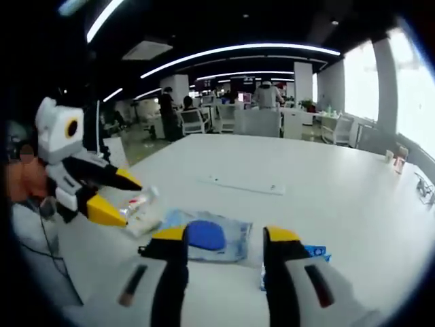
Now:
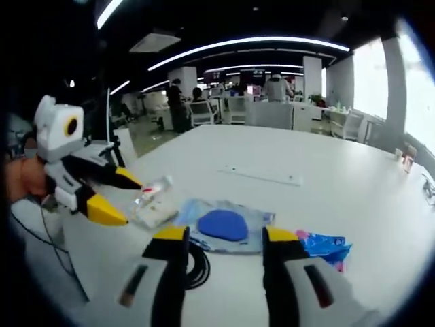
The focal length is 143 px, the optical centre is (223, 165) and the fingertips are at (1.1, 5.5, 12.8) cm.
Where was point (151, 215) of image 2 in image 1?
[137, 225]
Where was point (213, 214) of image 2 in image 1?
[194, 224]
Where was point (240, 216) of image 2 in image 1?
[219, 226]
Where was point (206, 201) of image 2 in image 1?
[188, 212]
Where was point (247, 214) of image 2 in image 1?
[225, 225]
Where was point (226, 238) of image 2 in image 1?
[204, 247]
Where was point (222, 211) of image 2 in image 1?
[202, 221]
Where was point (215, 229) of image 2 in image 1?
[194, 238]
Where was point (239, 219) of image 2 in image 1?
[218, 229]
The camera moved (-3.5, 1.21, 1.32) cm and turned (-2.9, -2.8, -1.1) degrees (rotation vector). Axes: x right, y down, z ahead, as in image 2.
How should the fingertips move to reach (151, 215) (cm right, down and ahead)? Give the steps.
Same point in image 1: (137, 225)
Lens distortion: too large to triangulate
Depth: about 27.2 cm
Right of the camera: about -15.8 cm
Down from the camera: about 11.1 cm
Offset = (right, down, depth) - fingertips = (-15.8, 11.1, 27.2) - (1.1, 5.5, 12.8) = (-16.9, 5.6, 14.4) cm
Between the fingers? no
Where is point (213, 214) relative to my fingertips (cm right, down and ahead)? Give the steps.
Same point in image 1: (194, 224)
Lens distortion: too large to triangulate
Depth: about 31.2 cm
Right of the camera: about -2.2 cm
Down from the camera: about 11.1 cm
Offset = (right, down, depth) - fingertips = (-2.2, 11.1, 31.2) - (1.1, 5.5, 12.8) = (-3.3, 5.6, 18.4) cm
Between the fingers? no
